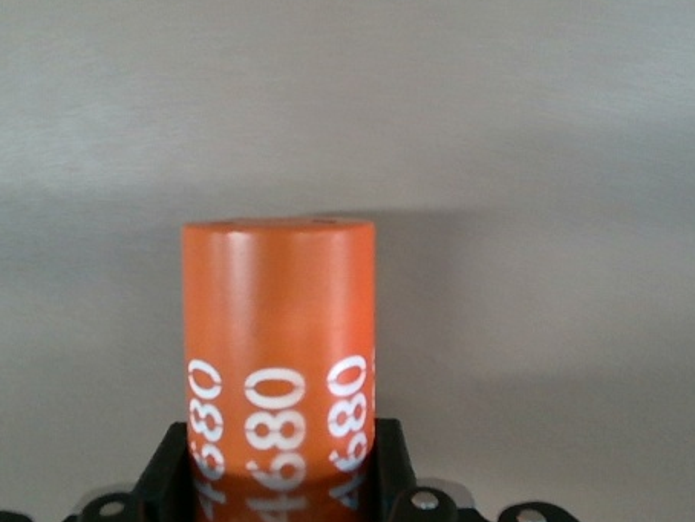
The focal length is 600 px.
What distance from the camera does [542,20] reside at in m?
0.167

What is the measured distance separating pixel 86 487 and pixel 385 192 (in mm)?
145

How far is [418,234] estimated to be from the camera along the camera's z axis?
0.181 meters

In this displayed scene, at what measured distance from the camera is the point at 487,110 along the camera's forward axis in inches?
6.81

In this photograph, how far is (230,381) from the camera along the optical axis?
0.411ft

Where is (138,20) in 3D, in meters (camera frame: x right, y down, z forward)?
(-0.064, -0.074, 0.175)

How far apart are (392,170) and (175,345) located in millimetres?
90

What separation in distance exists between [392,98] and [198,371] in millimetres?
96

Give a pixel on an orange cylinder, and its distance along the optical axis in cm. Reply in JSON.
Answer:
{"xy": [280, 391], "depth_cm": 12.4}

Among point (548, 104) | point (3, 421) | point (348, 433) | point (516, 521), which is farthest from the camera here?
point (3, 421)

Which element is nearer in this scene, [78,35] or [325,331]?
[325,331]

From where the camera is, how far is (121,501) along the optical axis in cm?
11.7

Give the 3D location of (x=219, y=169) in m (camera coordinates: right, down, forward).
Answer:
(-0.040, -0.029, 0.182)

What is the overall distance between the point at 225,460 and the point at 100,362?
0.090 meters

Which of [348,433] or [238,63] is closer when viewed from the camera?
[348,433]

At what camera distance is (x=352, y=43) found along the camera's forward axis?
6.76 inches

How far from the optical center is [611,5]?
16.5 cm

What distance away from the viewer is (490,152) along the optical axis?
0.575 feet
